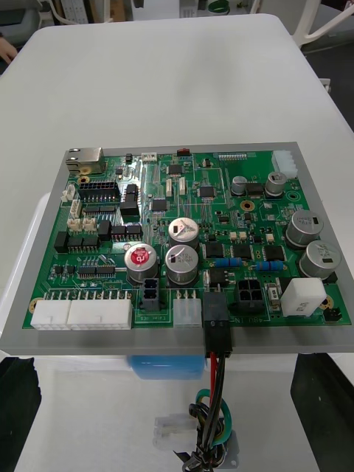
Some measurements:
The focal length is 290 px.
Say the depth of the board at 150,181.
That's 21.7 centimetres.

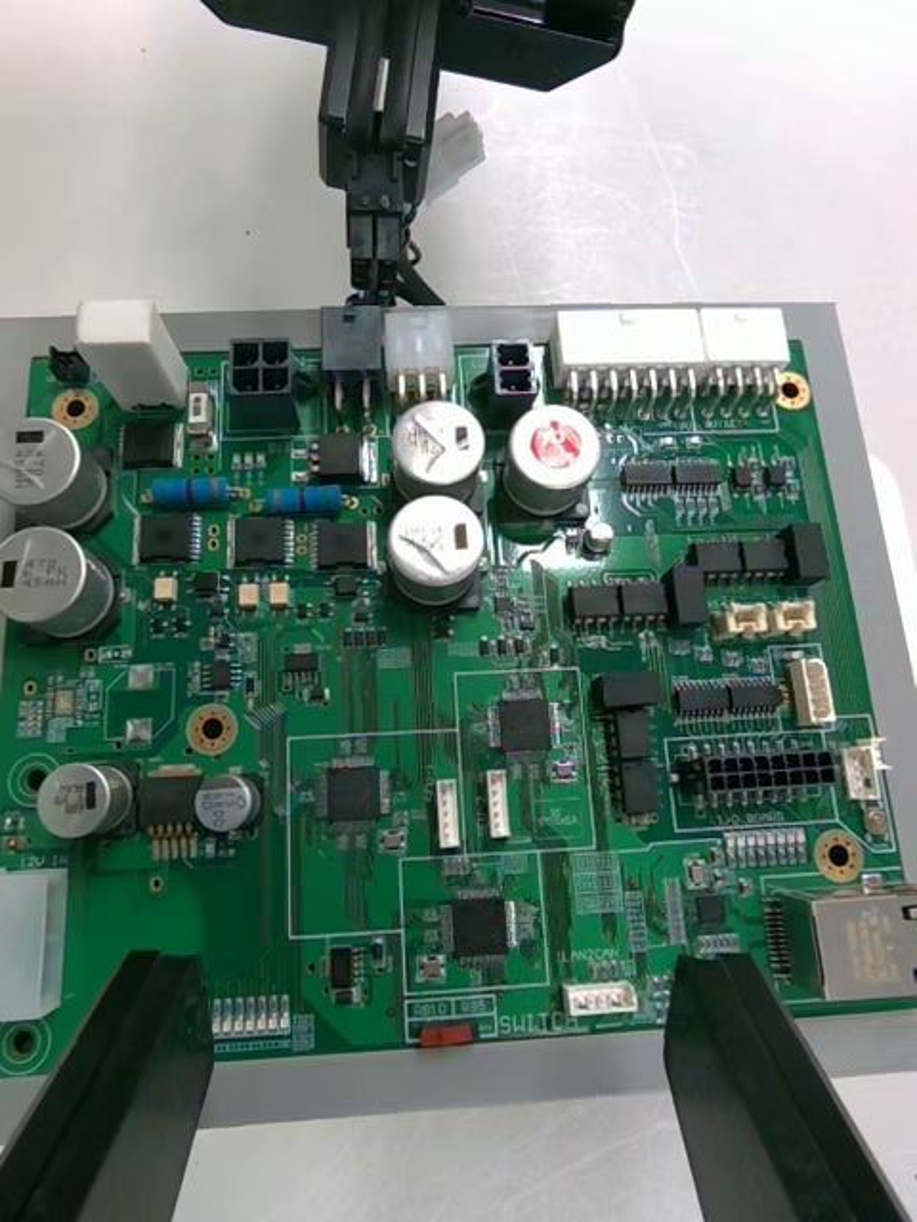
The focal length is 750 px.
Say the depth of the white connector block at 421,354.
That's 15.6 centimetres.

